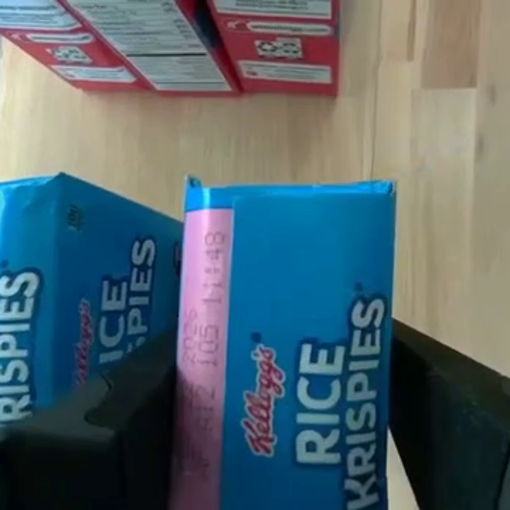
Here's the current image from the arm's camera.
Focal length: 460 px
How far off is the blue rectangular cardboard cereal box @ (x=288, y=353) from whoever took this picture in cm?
7.4
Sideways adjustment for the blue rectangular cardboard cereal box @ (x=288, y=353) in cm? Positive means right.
-0.4
